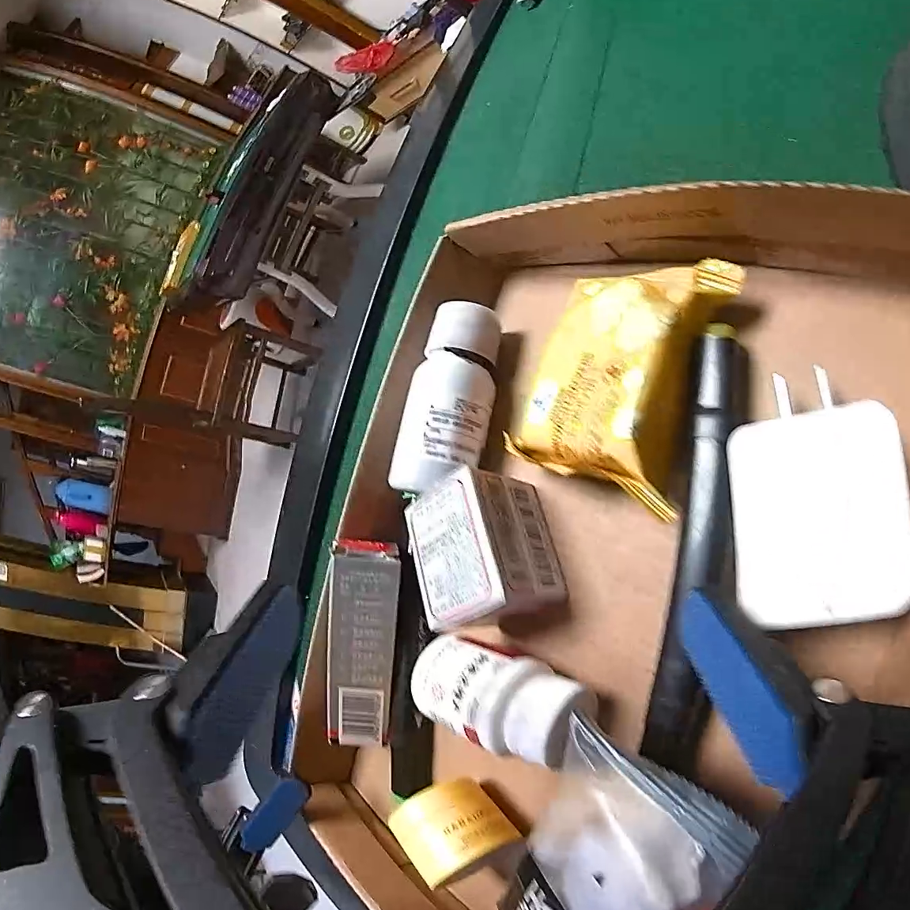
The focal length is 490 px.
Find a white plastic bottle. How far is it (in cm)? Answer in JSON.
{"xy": [447, 405], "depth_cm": 17.4}
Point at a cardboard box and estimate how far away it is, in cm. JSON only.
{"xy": [483, 549], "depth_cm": 13.7}
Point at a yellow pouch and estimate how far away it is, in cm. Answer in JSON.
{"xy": [602, 413], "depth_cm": 12.1}
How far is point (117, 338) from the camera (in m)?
2.108
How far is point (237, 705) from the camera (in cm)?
7.7
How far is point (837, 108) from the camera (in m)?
0.107
